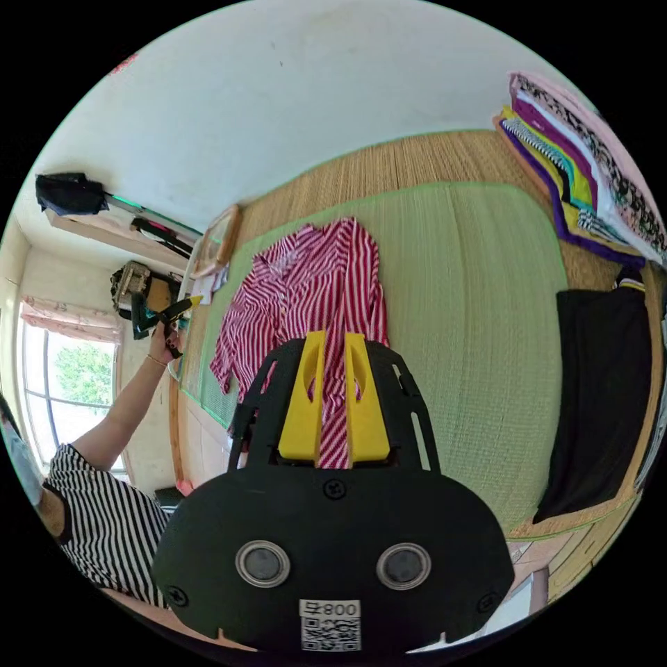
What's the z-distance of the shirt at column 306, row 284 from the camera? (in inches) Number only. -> 14.1
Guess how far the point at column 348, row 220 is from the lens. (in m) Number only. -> 0.321
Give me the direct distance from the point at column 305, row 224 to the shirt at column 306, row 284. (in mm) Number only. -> 166
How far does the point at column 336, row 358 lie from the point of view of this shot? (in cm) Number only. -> 29.9
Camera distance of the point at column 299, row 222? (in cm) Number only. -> 41.1
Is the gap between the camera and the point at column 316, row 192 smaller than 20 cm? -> no
